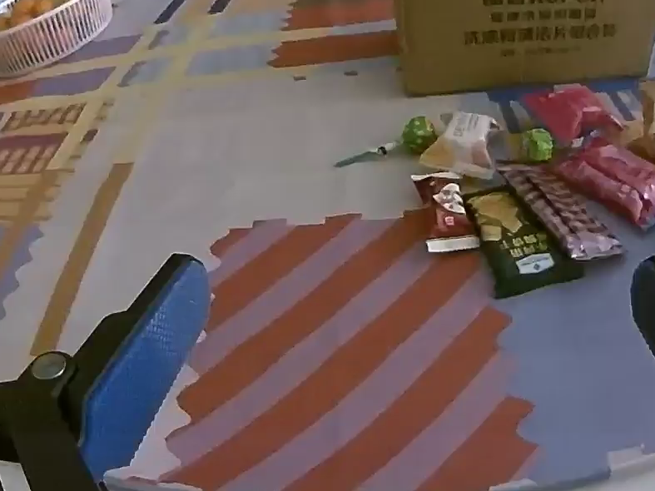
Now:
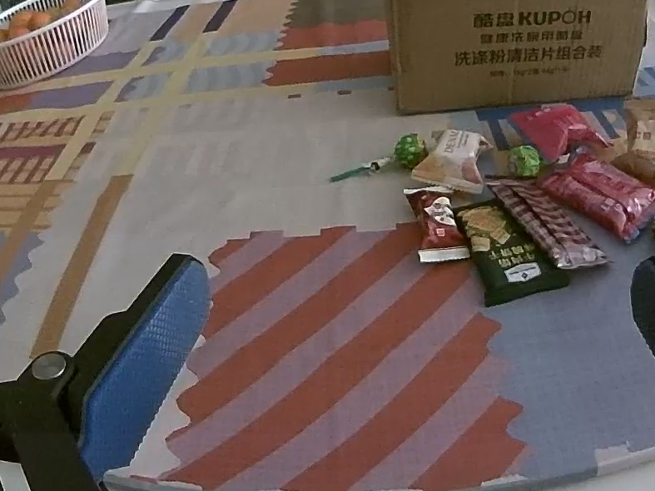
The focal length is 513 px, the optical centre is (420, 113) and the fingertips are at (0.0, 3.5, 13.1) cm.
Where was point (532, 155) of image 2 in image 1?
[544, 138]
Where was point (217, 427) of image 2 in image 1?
[218, 426]
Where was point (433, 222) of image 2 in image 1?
[442, 210]
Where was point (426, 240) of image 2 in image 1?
[434, 229]
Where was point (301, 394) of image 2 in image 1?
[304, 392]
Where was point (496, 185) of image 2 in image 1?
[507, 171]
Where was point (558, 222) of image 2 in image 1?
[572, 210]
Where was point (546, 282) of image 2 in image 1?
[559, 273]
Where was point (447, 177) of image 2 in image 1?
[456, 162]
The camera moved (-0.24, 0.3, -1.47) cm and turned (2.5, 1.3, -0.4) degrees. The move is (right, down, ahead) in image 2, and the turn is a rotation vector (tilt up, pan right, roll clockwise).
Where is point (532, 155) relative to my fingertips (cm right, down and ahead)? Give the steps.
Same point in image 1: (544, 138)
Lens distortion: small
Corrected for the turn = (544, 138) rotated by (-2.5, -1.3, 0.4) degrees = (532, 161)
Shift in y = 161 − 155 = 6 px, too small to triangulate
Estimated depth ≈ 36.7 cm
Right of the camera ≈ 8.2 cm
Down from the camera ≈ 3.1 cm
Offset = (right, down, depth) − fingertips = (8.2, 3.1, 36.7) − (0.0, 3.5, 13.1) = (8.2, -0.4, 23.6) cm
Would closing now pinch that exact spot? no
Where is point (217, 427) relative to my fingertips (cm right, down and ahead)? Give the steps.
Same point in image 1: (218, 426)
Lens distortion: large, but it has little effect on this depth
Corrected for the turn = (218, 426) rotated by (-2.5, -1.3, 0.4) degrees = (196, 459)
Shift in y = 459 − 427 = 32 px
Pixels from centre = 459 − 113 = 346 px
Depth = (focal length × move down − pixels from centre × move ahead) / shift = (513 × 0.3 − 346 × (-1.47)) / 32 = (153.9 − (-508.62)) / 32 = 662.52 / 32 = 20.7 cm
Right of the camera ≈ -10.1 cm
Down from the camera ≈ 15.7 cm
Offset = (right, down, depth) − fingertips = (-10.1, 15.7, 20.7) − (0.0, 3.5, 13.1) = (-10.1, 12.2, 7.6) cm
Would closing now pinch that exact spot? no
